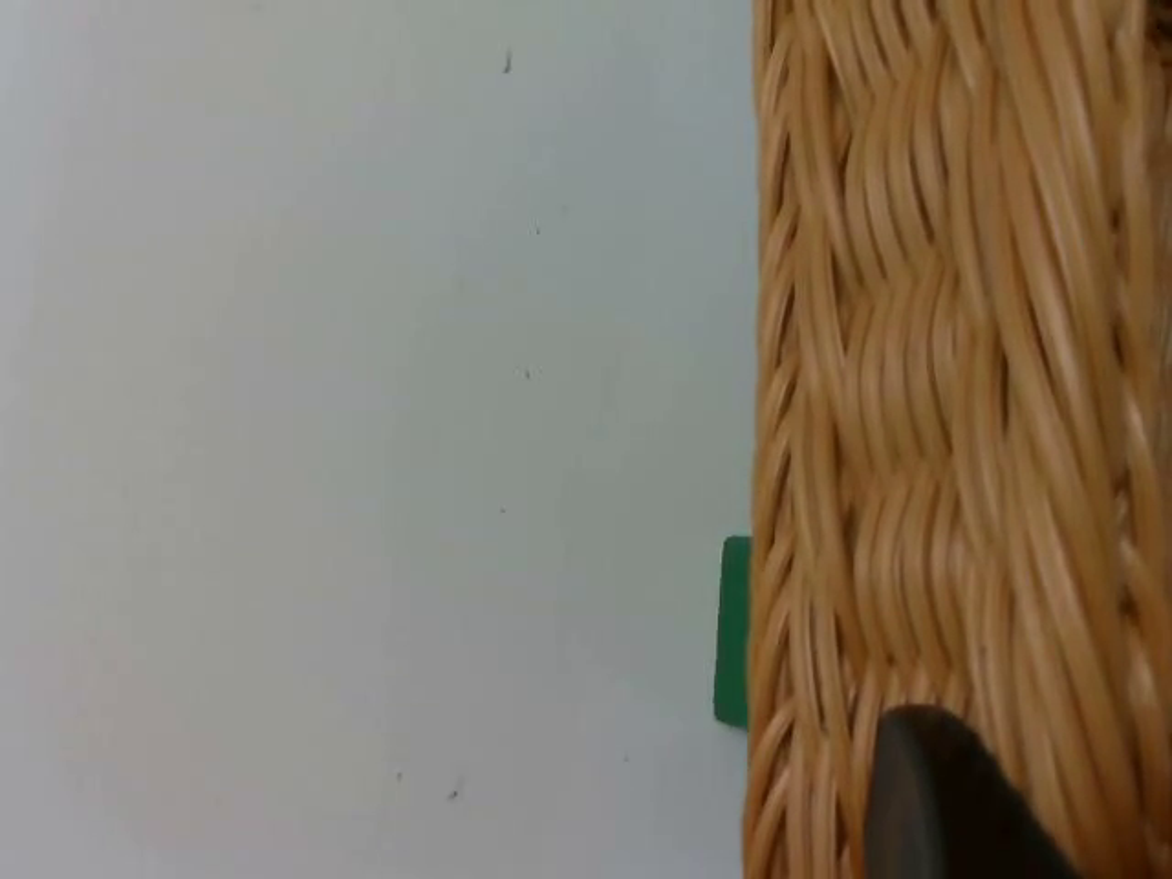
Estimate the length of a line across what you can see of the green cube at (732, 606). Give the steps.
Real size: about 5.2 cm
Endpoints: (730, 725), (734, 535)
Size in pixels = sqrt((734 - 730)^2 + (725 - 535)^2) = 190 px
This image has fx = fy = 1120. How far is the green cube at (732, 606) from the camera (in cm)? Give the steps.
Distance = focal length * real size / size in pixels = 1120 * 5.2 / 190 = 30.7 cm
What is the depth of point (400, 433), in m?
0.273
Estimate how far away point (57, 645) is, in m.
0.231
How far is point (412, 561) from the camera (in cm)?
27.2
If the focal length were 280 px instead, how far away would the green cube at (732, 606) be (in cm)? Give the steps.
Distance = focal length * real size / size in pixels = 280 * 5.2 / 190 = 7.7 cm
